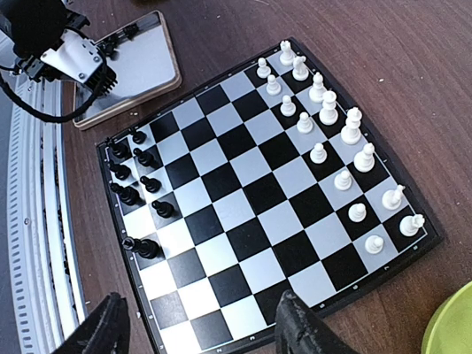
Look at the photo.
[request] If we only count the gripper's forward direction, how far is the board @ (259, 227) from the fingertips?
[reply] 146 millimeters.
[request] Find the left/right offset of the board @ (259, 227) relative to the tips of the gripper.
[reply] Right: 54 millimeters.
[request] In order to align with the black pawn @ (147, 248), should the arm translate left or right?
[reply] Left.
[request] In the approach direction, what's the distance between the fingertips and the black pawn @ (147, 248)?
[reply] 151 millimeters.
